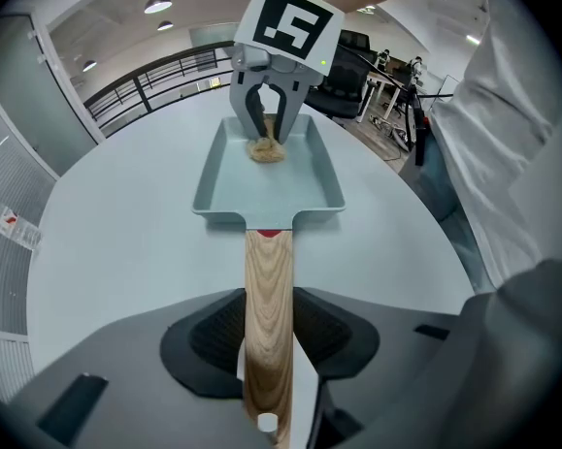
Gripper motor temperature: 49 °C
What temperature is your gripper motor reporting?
49 °C
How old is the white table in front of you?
I can't tell the table's age from this photo.
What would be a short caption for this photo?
Two grippers working over a white table
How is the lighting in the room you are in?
Bright, with ceiling lights on
hey which is further back, the point at [303, 140] or the pan seen at [233, 182]
Looks like the point at [303, 140].
What's the depth of the point at [225, 159] in this frame?
Roughly 0.213 m from the viewpoint.
